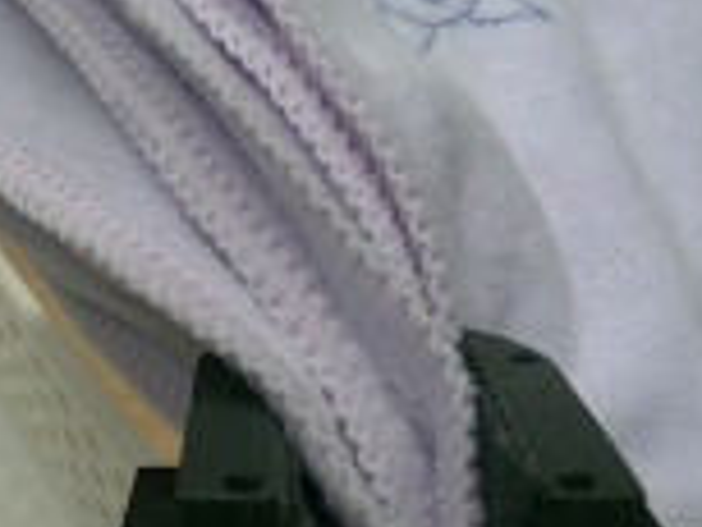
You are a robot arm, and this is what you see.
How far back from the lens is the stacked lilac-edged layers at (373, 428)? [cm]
The stacked lilac-edged layers at (373, 428) sits about 9.0 centimeters away.
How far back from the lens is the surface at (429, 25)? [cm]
The surface at (429, 25) sits about 13.7 centimeters away.
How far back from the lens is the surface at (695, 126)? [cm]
The surface at (695, 126) sits about 14.8 centimeters away.
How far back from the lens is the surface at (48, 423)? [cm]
The surface at (48, 423) sits about 27.5 centimeters away.
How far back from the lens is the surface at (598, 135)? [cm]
The surface at (598, 135) sits about 13.5 centimeters away.
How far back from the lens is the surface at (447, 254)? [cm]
The surface at (447, 254) sits about 10.8 centimeters away.
